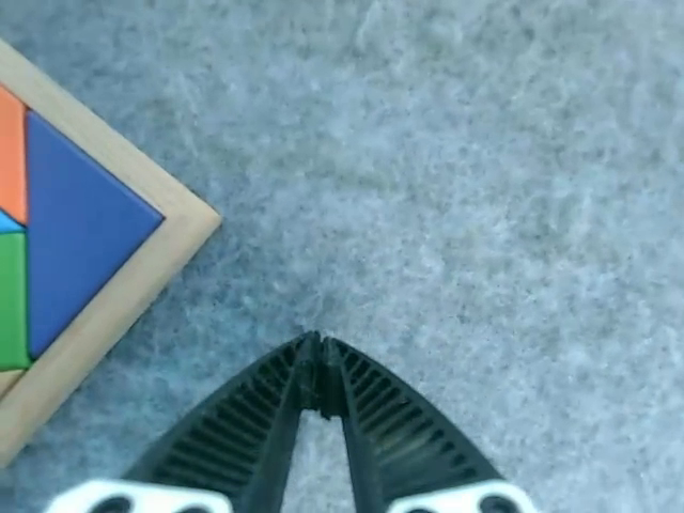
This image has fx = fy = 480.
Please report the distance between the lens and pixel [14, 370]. Close to 4.7 inches.
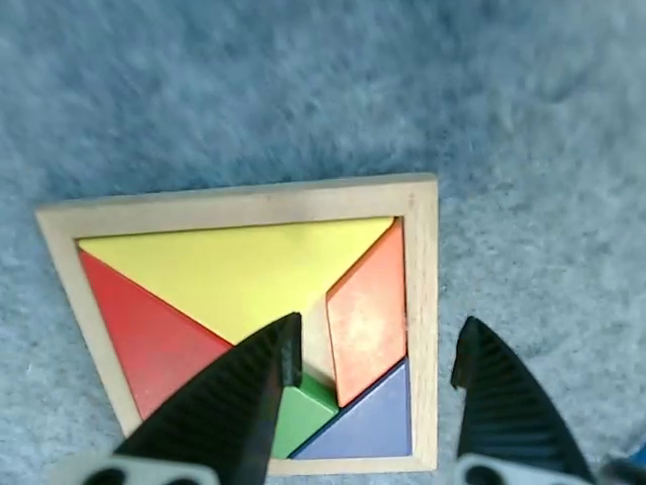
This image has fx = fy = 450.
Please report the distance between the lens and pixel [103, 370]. Close to 6.4 inches.
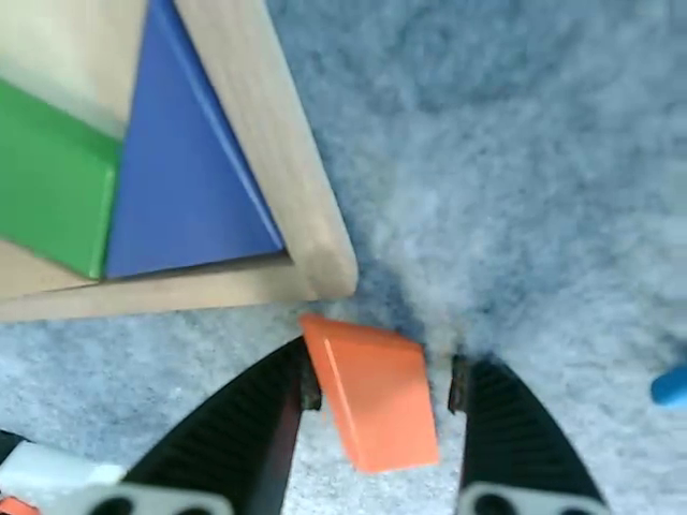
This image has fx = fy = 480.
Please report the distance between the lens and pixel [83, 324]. Close to 5.7 inches.
